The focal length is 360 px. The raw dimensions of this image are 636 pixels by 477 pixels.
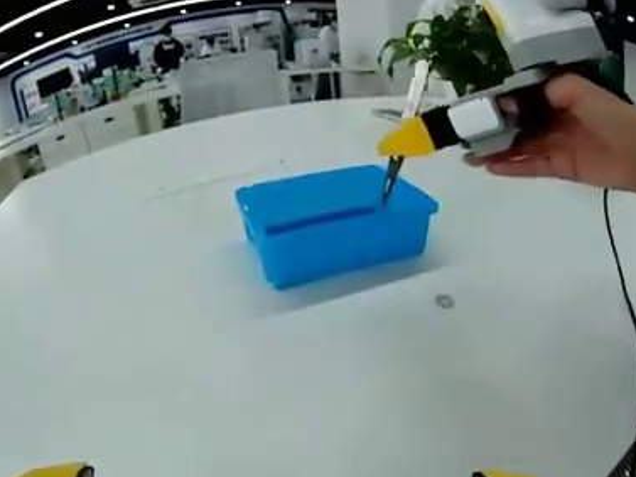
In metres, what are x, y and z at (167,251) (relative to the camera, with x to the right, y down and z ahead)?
(-0.166, 0.011, 0.371)

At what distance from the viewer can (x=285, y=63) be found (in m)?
3.261

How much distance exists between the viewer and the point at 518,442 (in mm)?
170

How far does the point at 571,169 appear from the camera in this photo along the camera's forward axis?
0.210 meters

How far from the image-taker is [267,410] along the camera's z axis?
20.3 centimetres

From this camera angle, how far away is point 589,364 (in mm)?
214

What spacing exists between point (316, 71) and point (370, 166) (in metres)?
2.452

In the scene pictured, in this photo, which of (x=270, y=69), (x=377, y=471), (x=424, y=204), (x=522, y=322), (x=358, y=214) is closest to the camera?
(x=377, y=471)

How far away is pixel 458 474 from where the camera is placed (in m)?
0.158

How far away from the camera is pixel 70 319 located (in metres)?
0.280

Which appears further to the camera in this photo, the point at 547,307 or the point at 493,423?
the point at 547,307

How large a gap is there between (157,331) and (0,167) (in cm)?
331.2

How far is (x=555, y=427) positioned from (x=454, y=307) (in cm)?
13.0

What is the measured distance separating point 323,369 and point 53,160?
104.78 inches

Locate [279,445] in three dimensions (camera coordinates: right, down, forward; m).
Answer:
(-0.021, 0.120, 0.181)

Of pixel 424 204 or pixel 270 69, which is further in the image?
pixel 270 69

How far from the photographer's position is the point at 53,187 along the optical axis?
0.666 m

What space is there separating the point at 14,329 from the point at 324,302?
0.329 metres

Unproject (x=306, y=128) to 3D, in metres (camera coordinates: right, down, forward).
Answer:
(-0.023, -0.252, 0.790)

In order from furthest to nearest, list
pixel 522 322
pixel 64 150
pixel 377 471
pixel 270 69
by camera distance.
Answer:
pixel 64 150 → pixel 270 69 → pixel 522 322 → pixel 377 471

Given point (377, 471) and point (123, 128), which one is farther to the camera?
point (123, 128)

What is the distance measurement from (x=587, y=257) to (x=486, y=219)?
0.141 m

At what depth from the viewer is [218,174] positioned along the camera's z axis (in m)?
0.568
